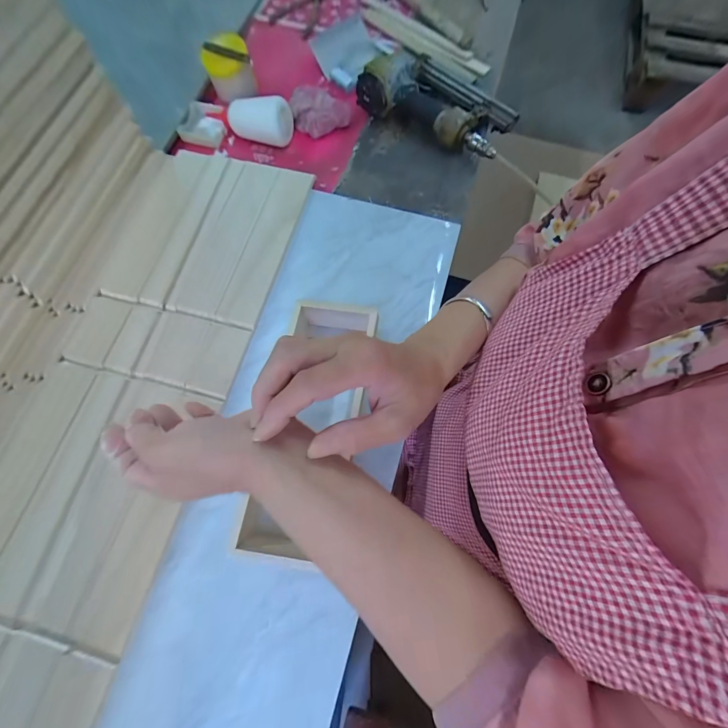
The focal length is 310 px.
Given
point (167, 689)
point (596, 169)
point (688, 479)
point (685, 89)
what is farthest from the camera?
point (685, 89)

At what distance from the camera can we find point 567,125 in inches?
58.46

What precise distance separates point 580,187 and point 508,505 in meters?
0.260

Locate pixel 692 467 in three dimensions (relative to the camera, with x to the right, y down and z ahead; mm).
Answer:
(119, 38, 113)

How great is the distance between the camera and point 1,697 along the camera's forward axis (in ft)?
1.025

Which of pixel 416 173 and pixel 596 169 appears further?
pixel 416 173

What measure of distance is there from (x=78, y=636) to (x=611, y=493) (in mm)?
505

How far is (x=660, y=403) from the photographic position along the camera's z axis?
5.28 inches

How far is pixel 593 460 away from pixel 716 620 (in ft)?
0.183

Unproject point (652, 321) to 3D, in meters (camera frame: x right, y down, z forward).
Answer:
(0.149, -0.022, 0.162)

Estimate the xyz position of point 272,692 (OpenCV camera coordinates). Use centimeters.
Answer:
(-9.4, 33.5, 32.0)

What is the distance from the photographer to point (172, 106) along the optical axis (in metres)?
0.737

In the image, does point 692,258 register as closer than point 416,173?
Yes

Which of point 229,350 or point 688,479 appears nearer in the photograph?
point 688,479

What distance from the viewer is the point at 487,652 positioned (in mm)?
177

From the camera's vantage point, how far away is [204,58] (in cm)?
54.1

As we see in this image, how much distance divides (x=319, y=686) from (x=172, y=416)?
0.312m

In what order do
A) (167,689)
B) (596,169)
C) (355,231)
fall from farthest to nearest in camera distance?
1. (355,231)
2. (167,689)
3. (596,169)

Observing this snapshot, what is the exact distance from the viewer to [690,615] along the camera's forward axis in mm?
108

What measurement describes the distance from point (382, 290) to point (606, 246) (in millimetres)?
280

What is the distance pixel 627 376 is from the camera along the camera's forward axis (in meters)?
0.159

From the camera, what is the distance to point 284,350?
0.199 meters

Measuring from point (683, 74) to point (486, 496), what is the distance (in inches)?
86.75
